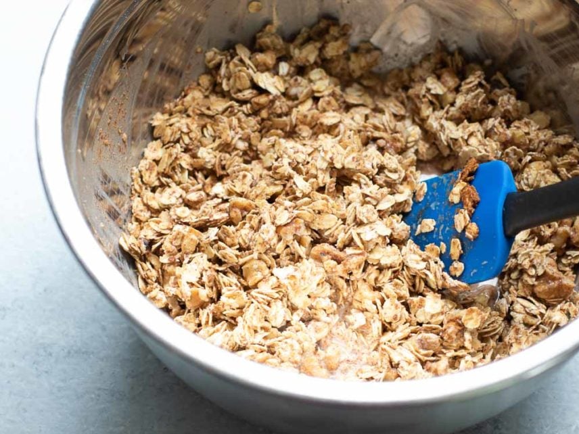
In reality, the spatula head at (x=485, y=216) is 0.052 metres wide.
The spatula head at (x=485, y=216) has a depth from the camera of 0.551 metres.
